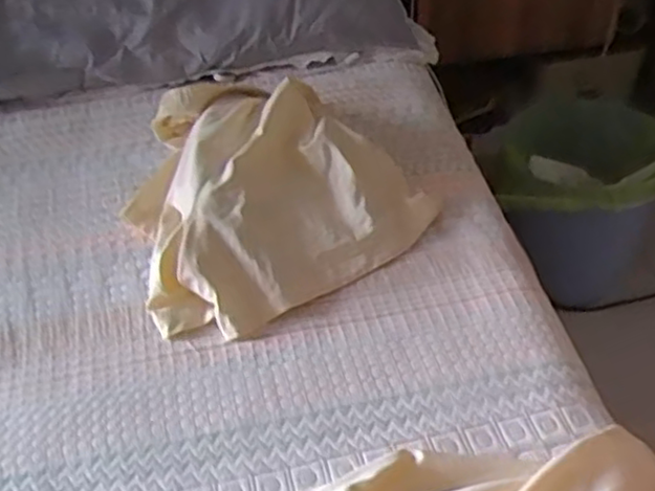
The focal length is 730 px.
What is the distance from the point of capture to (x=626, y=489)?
0.45m

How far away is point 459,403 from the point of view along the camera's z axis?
0.52 m

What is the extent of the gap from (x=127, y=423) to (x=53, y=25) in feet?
1.62

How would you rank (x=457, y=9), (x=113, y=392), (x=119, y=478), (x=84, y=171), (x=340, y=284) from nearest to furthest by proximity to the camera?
1. (x=119, y=478)
2. (x=113, y=392)
3. (x=340, y=284)
4. (x=84, y=171)
5. (x=457, y=9)

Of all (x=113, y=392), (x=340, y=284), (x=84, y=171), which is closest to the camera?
(x=113, y=392)

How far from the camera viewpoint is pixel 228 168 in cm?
62.6

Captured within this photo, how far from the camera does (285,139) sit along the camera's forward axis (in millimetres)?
676

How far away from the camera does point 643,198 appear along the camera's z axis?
0.98 m

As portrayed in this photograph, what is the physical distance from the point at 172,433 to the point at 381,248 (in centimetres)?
23.5

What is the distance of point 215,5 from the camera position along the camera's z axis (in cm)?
82.0

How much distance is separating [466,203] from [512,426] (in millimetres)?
244

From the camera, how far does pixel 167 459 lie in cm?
49.4

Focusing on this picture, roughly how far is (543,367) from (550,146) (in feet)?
2.38

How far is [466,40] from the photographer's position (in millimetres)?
1180

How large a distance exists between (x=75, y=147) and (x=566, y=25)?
835mm

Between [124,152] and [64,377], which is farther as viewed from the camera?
[124,152]

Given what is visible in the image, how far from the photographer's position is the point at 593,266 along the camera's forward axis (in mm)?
1233

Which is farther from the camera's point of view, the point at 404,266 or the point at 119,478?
the point at 404,266

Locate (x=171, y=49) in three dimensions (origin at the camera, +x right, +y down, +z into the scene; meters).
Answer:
(-0.171, -0.215, 0.808)

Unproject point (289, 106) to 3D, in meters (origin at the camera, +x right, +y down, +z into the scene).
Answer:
(-0.035, -0.128, 0.676)

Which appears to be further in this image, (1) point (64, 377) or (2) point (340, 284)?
(2) point (340, 284)

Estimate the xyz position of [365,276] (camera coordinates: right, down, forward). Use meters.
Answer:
(0.032, 0.026, 0.614)

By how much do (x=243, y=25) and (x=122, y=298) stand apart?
35.6 cm
